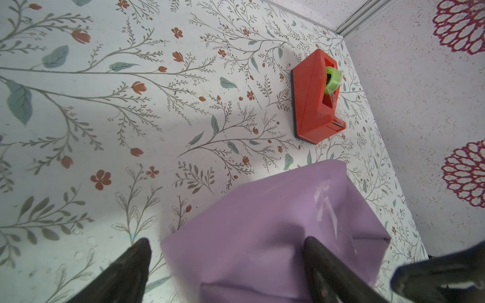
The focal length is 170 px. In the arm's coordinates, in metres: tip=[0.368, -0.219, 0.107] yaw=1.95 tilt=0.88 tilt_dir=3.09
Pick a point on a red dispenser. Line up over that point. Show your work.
Red dispenser: pixel (317, 96)
Spot straight below the gripper: (226, 247)
Error right in the picture ≈ 0.211 m
Error up in the picture ≈ 0.192 m
Picture right, in the arm's axes = (cos(yaw), sin(yaw)) = (cos(1.95), sin(1.95)) = (-0.370, 0.929)
Picture up, in the arm's axes = (-sin(yaw), cos(yaw)) = (-0.929, -0.370)
Move = error right × picture right + error up × picture up = 0.211 × (-0.370, 0.929) + 0.192 × (-0.929, -0.370) = (-0.256, 0.125) m
New position = tip + move = (0.368, -0.219) + (-0.256, 0.125) = (0.112, -0.094) m
Length of the move = √((-0.256)² + 0.125²) = 0.285 m
Lined up already (within 0.02 m)? 0.285 ≥ 0.02, so no
